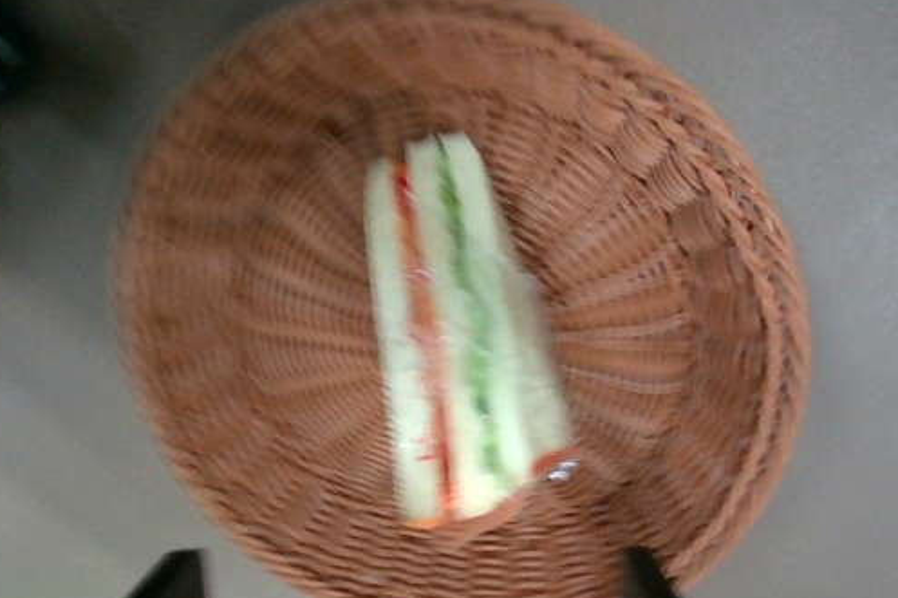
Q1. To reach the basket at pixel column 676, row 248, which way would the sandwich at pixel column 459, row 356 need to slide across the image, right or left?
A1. Right.

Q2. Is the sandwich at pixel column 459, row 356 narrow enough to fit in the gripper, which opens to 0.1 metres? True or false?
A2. True.

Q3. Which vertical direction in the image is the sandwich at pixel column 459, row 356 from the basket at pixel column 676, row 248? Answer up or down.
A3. Down.

